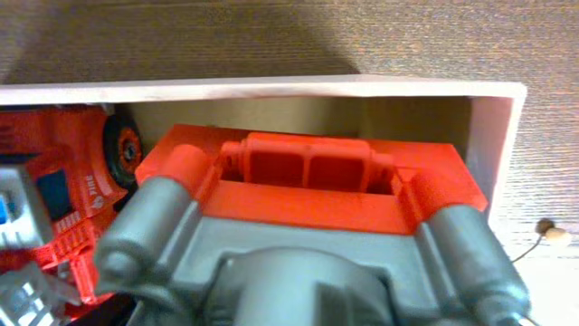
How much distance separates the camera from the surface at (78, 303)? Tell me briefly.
Depth: 0.105 m.
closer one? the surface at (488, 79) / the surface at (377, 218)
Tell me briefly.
Looks like the surface at (377, 218).
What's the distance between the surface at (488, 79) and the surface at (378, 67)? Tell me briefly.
Just about 0.064 m.
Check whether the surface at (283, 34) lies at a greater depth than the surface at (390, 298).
Yes.
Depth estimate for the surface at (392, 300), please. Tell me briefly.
0.062 m, roughly.
